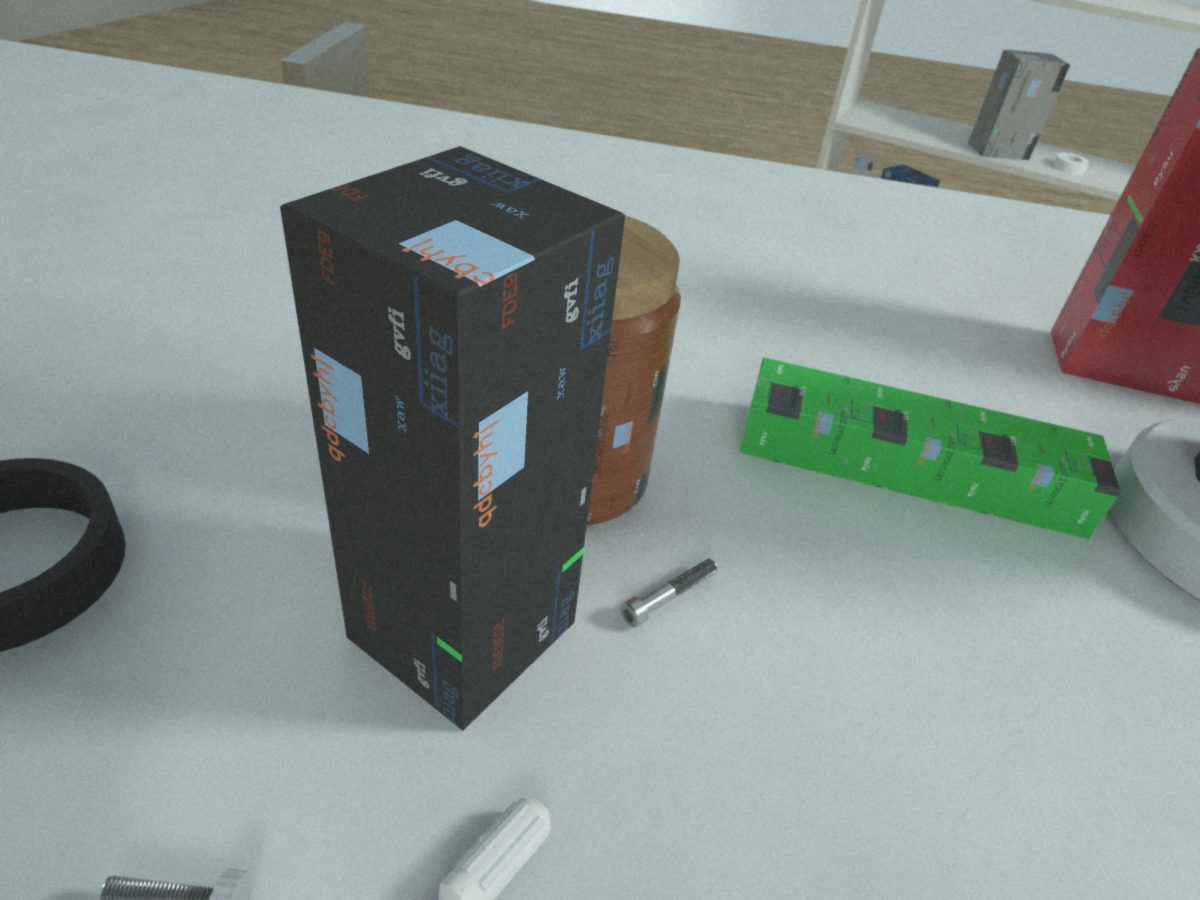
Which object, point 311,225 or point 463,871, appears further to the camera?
point 463,871

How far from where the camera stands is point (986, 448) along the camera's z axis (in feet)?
1.428

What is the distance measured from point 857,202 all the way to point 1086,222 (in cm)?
22.0

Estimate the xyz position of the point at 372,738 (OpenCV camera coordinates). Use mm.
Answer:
(-86, 109, 317)

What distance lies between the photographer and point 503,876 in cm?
27.3

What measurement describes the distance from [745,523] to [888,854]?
0.551ft

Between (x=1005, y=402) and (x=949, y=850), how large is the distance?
31.9 cm

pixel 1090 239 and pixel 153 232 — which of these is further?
pixel 1090 239

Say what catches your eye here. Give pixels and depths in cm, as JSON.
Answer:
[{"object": "box", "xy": [455, 409], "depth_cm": 22.3}]

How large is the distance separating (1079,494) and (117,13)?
404.6cm

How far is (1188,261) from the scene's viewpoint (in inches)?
19.92

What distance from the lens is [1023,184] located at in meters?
2.940

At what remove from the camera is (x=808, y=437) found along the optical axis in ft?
1.478

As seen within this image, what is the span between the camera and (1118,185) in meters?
1.448

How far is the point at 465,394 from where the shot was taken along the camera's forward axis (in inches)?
8.72

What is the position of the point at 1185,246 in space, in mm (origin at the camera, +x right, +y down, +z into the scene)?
(350, -122, 501)

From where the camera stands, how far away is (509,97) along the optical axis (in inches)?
122.46

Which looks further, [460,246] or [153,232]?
[153,232]
